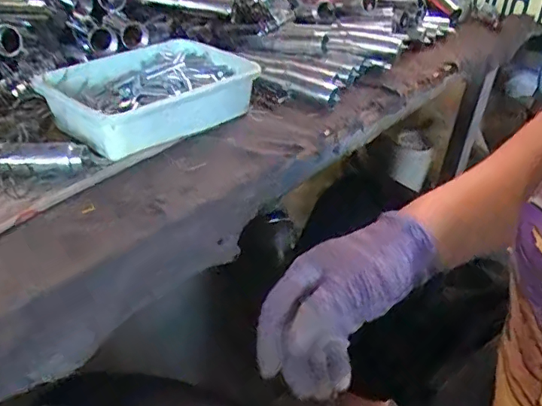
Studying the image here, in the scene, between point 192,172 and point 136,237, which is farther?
point 192,172

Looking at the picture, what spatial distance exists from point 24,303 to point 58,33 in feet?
1.26

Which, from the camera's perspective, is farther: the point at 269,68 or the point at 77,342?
the point at 269,68

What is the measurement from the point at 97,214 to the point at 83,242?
28 mm

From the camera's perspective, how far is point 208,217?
398mm

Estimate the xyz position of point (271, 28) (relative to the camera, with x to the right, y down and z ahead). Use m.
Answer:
(0.000, -0.212, 0.624)

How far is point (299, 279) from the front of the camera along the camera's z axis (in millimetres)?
349

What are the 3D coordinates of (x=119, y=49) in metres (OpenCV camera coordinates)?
(-0.150, -0.151, 0.509)

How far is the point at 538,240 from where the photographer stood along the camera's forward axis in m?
0.24

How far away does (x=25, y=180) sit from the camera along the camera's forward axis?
0.37 m

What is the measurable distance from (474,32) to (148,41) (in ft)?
1.70

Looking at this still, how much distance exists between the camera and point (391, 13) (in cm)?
61.8

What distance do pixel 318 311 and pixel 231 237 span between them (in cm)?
13.3

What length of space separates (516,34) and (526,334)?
752mm

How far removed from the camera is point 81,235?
34.7cm

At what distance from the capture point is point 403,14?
649 millimetres

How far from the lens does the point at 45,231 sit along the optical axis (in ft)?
1.13

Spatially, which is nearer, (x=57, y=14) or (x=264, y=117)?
(x=264, y=117)

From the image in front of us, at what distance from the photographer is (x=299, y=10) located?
67.1cm

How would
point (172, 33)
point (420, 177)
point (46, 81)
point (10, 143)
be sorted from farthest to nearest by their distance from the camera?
1. point (420, 177)
2. point (172, 33)
3. point (46, 81)
4. point (10, 143)

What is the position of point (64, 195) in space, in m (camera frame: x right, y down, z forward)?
(-0.149, -0.005, 0.373)

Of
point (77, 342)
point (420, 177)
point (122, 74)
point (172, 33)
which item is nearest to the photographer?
point (77, 342)

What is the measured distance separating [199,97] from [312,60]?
17.7cm
